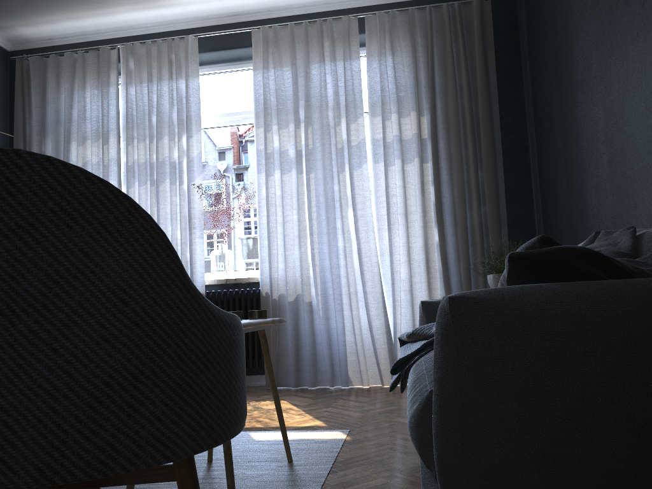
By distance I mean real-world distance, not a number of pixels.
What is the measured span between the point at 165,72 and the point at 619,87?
3381 mm

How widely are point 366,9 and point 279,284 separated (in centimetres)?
229

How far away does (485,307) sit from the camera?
0.84m

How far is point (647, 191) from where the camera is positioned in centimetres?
221

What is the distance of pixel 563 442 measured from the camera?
80 centimetres

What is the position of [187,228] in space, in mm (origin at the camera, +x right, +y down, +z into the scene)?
(-1075, -191, 4382)

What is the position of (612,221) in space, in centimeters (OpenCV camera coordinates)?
(132, -15, 261)

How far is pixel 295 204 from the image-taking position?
4.27 meters

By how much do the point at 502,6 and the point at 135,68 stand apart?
2915 mm

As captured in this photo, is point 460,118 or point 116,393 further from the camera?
point 460,118

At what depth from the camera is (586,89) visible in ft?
9.35

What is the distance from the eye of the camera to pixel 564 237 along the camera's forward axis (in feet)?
11.3

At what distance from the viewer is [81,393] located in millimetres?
784

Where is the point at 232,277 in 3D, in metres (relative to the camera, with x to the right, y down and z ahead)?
(-0.75, 0.19, 4.53)

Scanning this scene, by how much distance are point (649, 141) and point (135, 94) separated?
146 inches

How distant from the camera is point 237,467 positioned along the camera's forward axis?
2.09 m

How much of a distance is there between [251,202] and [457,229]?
172cm

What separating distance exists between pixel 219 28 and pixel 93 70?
109cm

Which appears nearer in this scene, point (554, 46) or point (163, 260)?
point (163, 260)

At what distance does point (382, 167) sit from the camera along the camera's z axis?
4178 millimetres

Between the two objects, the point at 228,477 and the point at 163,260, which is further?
the point at 228,477

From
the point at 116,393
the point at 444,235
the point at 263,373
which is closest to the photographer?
the point at 116,393

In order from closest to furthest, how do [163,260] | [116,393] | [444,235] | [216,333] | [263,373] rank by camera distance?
[116,393] → [163,260] → [216,333] → [444,235] → [263,373]
